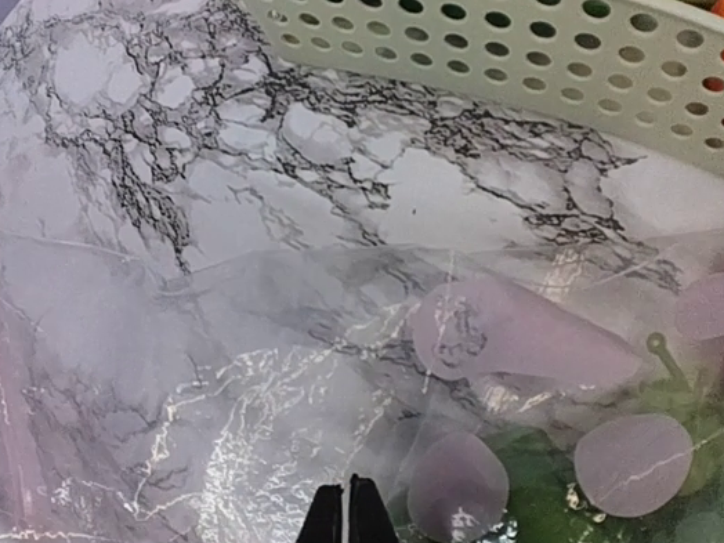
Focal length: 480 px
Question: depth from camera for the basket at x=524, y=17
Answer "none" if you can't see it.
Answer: about 5.0 inches

